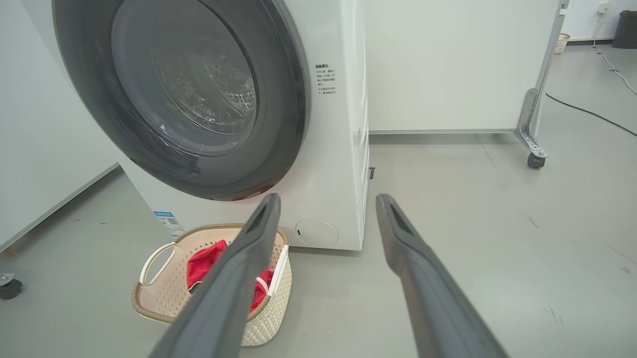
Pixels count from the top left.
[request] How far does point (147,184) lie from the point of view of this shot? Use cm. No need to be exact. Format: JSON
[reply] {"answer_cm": 60}
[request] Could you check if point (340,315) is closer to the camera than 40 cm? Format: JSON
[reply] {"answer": false}
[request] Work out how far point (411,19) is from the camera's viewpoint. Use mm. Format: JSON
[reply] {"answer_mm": 764}
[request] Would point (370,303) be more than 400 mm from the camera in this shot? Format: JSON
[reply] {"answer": true}
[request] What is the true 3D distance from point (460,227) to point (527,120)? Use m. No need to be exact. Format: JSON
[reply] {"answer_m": 0.55}
